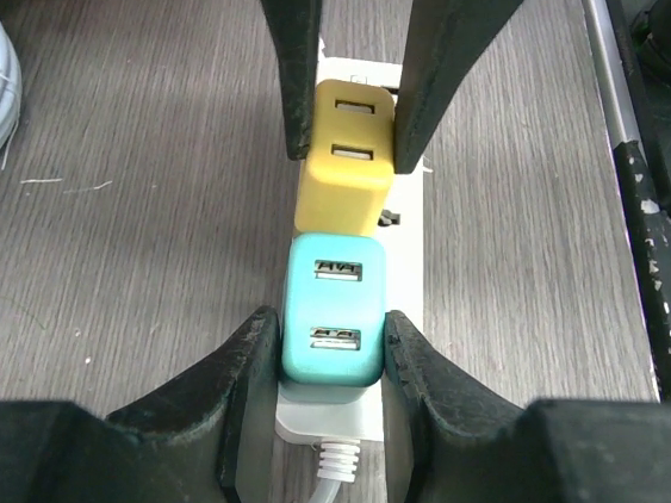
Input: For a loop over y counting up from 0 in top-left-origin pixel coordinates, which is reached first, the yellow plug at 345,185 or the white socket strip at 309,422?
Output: The yellow plug.
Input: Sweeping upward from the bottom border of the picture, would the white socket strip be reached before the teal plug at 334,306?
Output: Yes.
